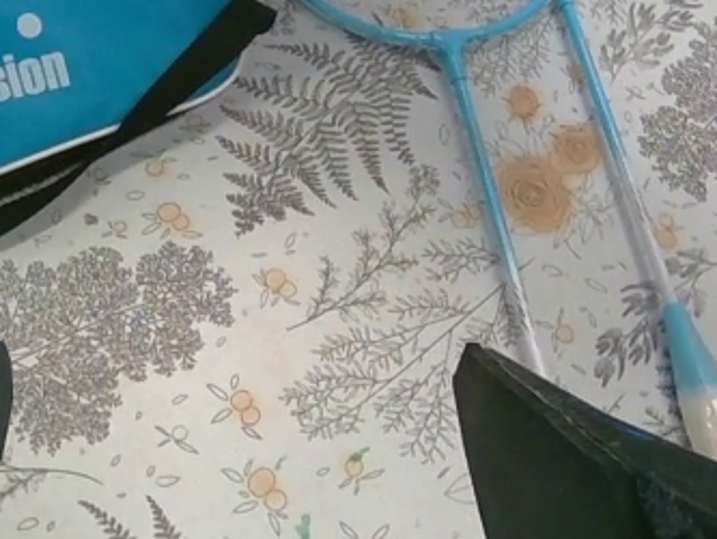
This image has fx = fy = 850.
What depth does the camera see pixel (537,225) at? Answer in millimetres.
459 mm
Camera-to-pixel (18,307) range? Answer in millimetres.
358 mm
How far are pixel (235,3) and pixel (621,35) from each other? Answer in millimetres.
259 mm
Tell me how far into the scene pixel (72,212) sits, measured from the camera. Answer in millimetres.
381 mm
